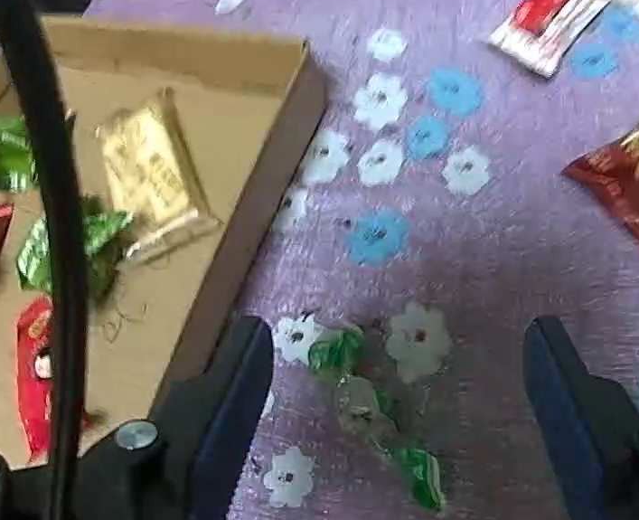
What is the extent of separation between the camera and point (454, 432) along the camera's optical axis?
17.0cm

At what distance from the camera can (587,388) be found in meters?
0.086

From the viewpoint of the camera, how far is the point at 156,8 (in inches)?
12.18

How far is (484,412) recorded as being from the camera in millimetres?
170

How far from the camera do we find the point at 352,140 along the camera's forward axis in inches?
8.88

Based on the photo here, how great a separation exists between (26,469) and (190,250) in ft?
0.475

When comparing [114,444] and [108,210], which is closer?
[114,444]

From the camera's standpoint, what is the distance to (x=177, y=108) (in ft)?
0.825

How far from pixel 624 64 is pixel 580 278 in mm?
104

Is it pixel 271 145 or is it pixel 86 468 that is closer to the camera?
pixel 86 468

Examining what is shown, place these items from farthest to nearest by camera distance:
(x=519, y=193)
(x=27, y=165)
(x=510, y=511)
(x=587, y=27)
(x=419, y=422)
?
(x=27, y=165) > (x=587, y=27) > (x=519, y=193) > (x=419, y=422) > (x=510, y=511)

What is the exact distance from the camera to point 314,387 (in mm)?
189

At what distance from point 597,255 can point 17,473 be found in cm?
18.2

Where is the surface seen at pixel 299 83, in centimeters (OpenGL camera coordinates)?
(-0.8, 6.5, -19.9)

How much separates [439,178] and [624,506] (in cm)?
15.8

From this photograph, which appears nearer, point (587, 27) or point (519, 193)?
point (519, 193)

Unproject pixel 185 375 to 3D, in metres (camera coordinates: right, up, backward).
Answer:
(-0.045, -0.039, -0.178)

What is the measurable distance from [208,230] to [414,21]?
137 millimetres

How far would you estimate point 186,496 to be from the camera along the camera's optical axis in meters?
0.075

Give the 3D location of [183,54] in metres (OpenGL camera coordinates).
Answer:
(-0.064, 0.091, -0.236)

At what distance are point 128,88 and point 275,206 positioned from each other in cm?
11.9

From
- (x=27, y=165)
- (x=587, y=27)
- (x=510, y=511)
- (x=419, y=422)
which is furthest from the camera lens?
(x=27, y=165)

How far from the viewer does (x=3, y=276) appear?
242 mm
